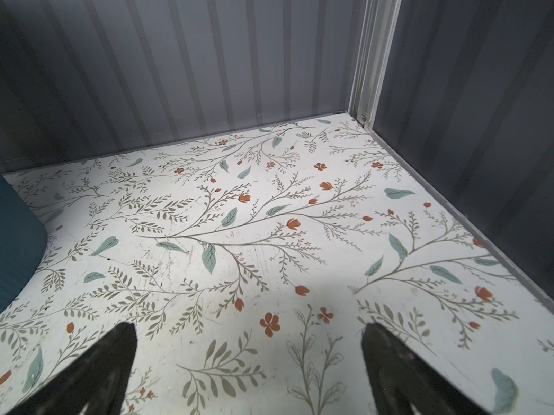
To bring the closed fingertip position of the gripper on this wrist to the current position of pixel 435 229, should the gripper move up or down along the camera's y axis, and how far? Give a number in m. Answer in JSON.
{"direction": "up", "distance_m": 0.028}

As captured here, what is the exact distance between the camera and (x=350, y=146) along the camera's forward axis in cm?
36.8

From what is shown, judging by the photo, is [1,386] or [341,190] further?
[341,190]

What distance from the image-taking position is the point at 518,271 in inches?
9.24

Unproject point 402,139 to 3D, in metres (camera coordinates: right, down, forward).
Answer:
(0.203, -0.105, 0.405)

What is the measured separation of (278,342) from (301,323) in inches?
0.93

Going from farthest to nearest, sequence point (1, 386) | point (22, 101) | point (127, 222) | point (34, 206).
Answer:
point (22, 101) → point (34, 206) → point (127, 222) → point (1, 386)

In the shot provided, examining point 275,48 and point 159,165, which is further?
point 275,48

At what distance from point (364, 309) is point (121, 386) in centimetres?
17.8

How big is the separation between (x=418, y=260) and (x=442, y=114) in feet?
0.665

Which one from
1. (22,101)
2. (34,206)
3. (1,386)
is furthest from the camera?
(22,101)

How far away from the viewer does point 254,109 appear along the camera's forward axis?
1.456 feet

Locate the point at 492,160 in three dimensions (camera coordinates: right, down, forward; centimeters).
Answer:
(23.0, -4.8, 28.0)

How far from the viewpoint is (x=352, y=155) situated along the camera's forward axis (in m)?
0.351

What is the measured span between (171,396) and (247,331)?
0.067 meters

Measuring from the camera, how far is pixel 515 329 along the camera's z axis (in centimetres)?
19.3

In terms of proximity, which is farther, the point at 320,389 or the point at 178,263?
the point at 178,263

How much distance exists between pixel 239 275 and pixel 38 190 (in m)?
0.369

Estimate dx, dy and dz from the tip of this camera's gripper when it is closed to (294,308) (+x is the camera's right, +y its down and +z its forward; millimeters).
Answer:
(26, 32, 109)

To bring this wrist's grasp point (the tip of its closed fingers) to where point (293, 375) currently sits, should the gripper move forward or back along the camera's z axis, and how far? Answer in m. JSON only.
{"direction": "forward", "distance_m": 0.077}

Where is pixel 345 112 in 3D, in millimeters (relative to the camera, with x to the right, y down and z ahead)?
(134, -181, 488)

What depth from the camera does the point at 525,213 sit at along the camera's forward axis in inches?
10.25

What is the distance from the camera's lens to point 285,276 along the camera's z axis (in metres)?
0.224

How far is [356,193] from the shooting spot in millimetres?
297

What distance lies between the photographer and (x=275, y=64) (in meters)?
0.404

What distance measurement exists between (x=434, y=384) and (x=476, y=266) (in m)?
0.206

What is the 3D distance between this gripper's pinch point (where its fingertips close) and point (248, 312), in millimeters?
115
